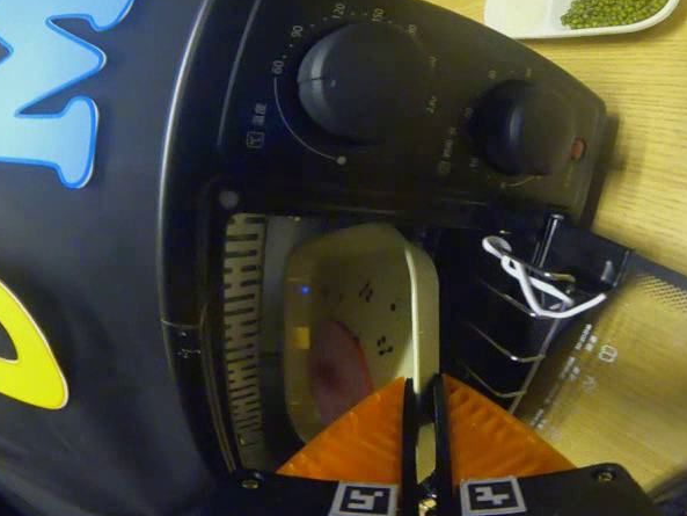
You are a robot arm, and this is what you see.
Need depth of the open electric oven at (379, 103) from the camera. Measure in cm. ~9.3 cm
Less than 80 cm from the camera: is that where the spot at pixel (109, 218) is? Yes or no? Yes
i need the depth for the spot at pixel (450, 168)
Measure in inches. ~4.6 in
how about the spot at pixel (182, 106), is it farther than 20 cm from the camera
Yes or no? No
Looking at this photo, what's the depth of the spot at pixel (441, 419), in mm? ~105 mm
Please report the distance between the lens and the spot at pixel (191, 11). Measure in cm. ~32.5 cm
